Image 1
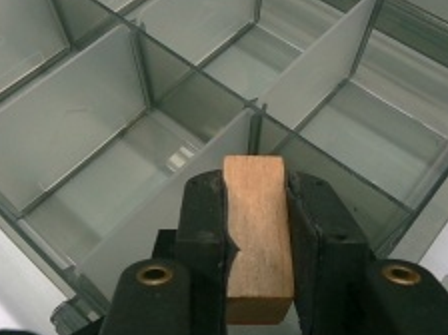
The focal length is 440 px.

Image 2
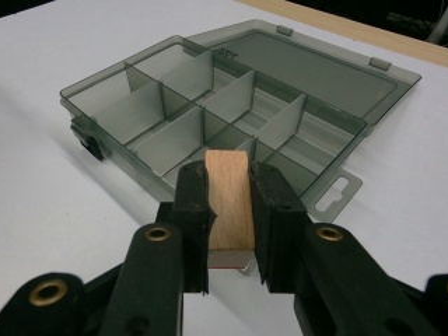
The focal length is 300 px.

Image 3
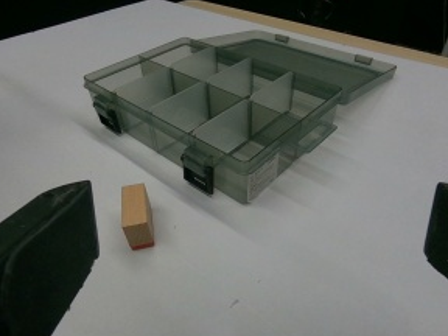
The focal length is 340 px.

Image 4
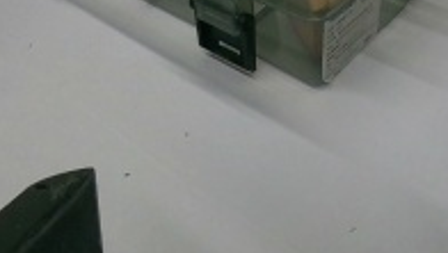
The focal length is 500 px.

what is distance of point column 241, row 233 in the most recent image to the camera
146 millimeters

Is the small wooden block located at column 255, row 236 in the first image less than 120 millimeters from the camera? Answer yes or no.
Yes

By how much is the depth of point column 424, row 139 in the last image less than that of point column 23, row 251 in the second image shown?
26 millimeters

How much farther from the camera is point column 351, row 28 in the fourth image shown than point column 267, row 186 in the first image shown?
80 millimeters

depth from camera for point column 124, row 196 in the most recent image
162 millimeters

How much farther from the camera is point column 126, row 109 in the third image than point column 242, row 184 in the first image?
188 millimeters

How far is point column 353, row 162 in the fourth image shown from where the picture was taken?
158 millimeters

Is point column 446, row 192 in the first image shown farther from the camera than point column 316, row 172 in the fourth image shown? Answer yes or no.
No

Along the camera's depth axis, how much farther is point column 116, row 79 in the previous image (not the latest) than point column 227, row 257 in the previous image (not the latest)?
127 millimeters

